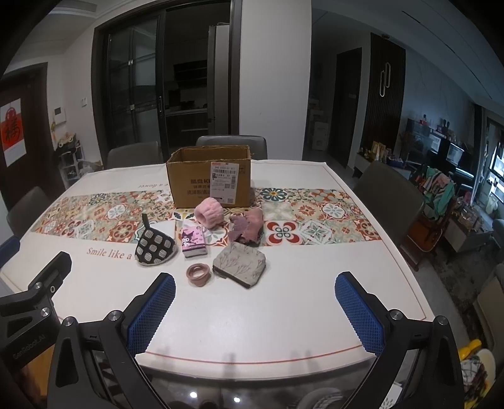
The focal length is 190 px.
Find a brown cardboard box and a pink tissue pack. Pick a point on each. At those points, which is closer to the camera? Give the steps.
Brown cardboard box: pixel (188, 166), depth ≈ 48.1 cm
Pink tissue pack: pixel (193, 242), depth ≈ 40.9 cm
Compare the depths: 40.9 < 48.1
Answer: pink tissue pack
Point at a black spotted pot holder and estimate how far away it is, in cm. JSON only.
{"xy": [156, 247], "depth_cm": 37.5}
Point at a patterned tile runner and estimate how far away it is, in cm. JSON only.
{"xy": [298, 216], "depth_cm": 54.5}
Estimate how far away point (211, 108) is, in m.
1.662
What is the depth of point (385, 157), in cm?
212.1
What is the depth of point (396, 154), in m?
2.329
